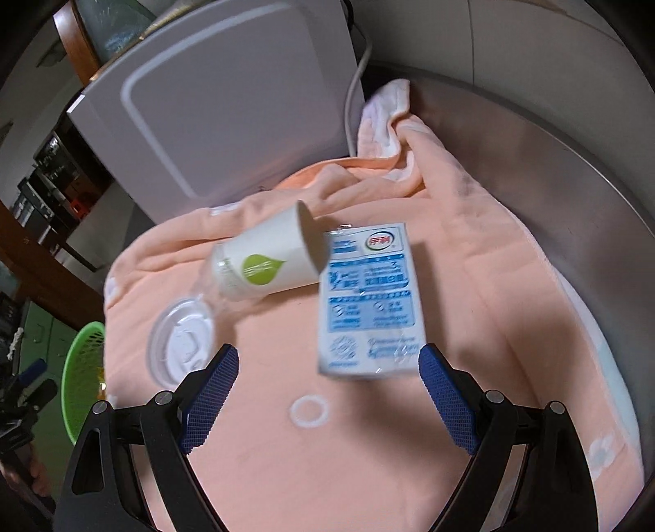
| estimated depth of the point at (518, 201) (cm) | 16.9 |
| depth of the point at (197, 333) (cm) | 21.4 |
| the point at (238, 71) or the point at (197, 147) farther away | point at (197, 147) |
| sensor-to-point at (407, 162) distance (cm) | 24.2 |
| 3D dist the point at (197, 147) to the point at (407, 162) (cm) | 22.2 |
